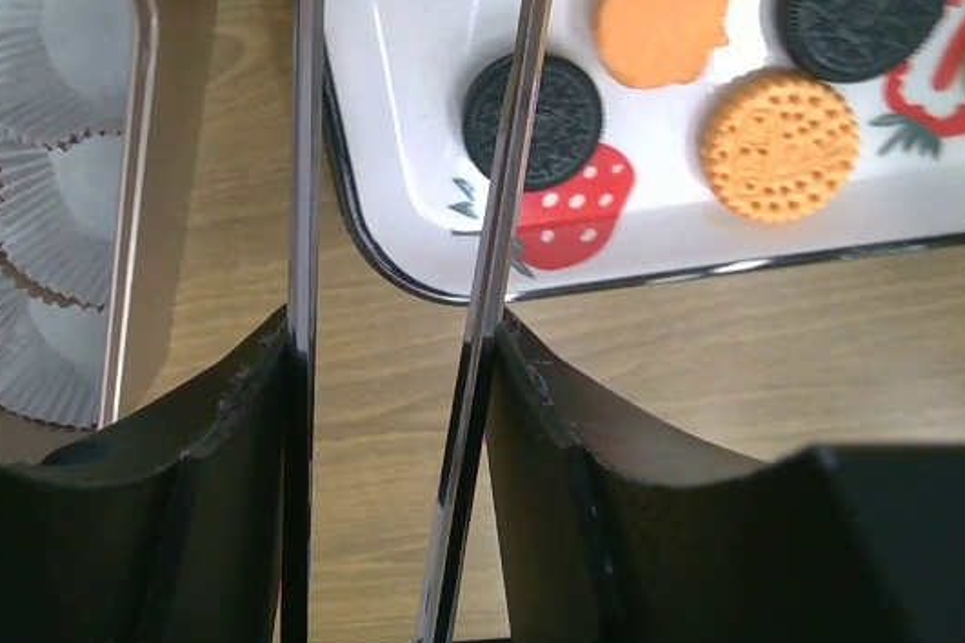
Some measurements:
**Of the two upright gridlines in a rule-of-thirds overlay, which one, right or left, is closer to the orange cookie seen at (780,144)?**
Right

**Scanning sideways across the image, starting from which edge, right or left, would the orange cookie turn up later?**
Left

